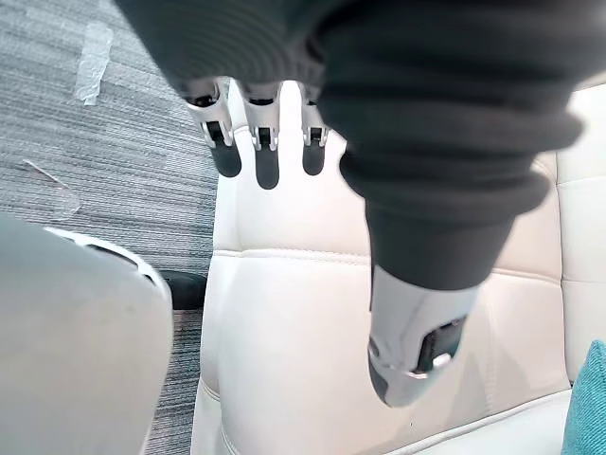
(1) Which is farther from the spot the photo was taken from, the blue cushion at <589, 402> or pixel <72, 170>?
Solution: Pixel <72, 170>
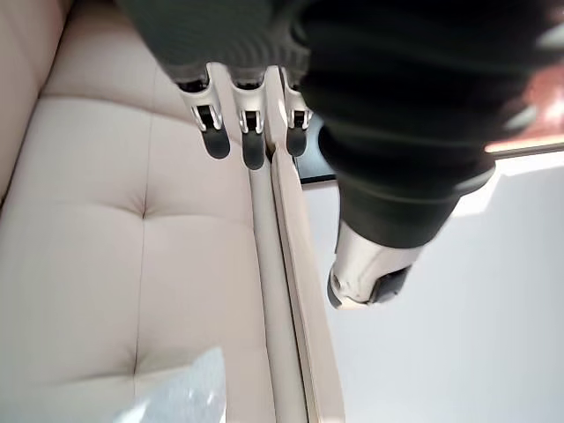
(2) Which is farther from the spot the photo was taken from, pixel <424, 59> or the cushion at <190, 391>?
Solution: The cushion at <190, 391>
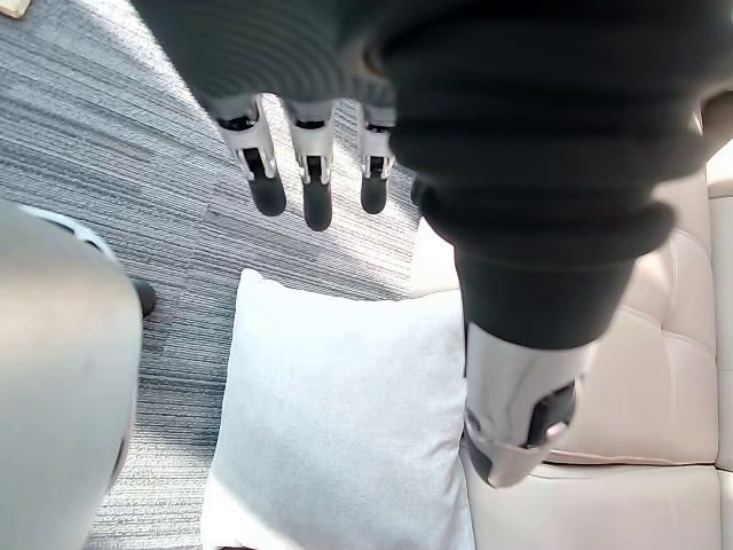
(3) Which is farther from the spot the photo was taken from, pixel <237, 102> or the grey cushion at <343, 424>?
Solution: The grey cushion at <343, 424>
